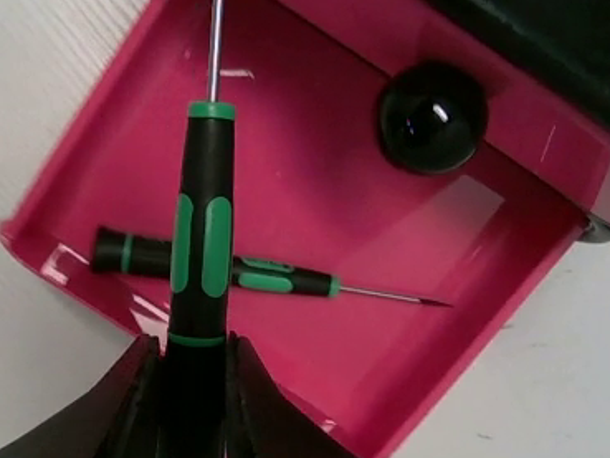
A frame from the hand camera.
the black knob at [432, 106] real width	2.8 cm.
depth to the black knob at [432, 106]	16.8 cm.
